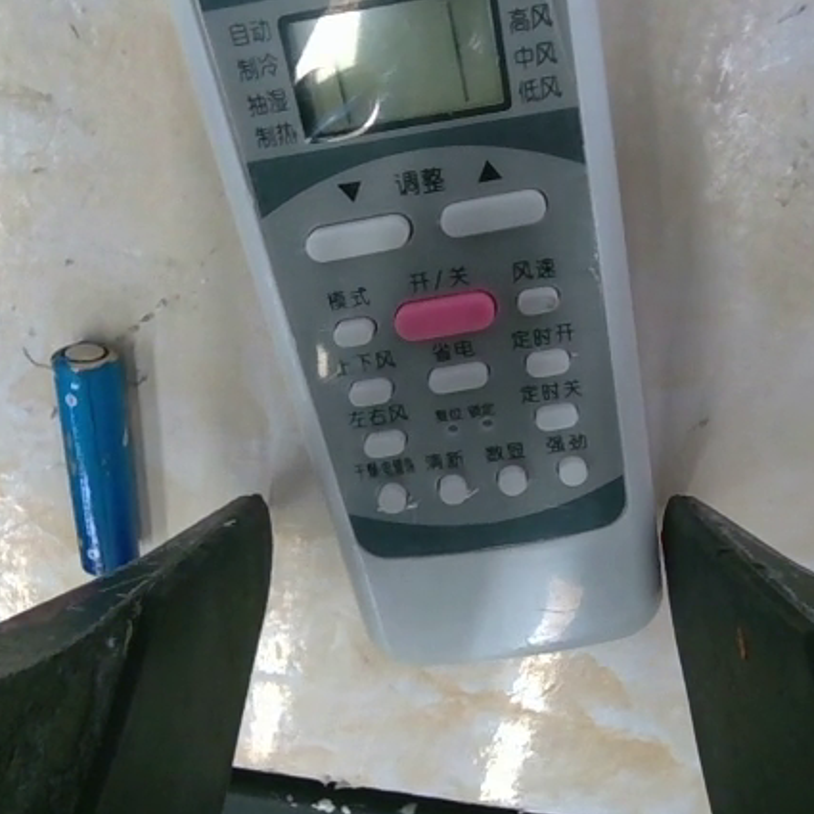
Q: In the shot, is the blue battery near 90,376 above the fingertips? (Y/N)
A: Y
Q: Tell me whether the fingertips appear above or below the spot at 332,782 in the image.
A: above
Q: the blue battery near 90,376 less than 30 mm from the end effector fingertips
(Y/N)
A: N
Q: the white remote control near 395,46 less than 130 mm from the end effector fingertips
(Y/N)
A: Y
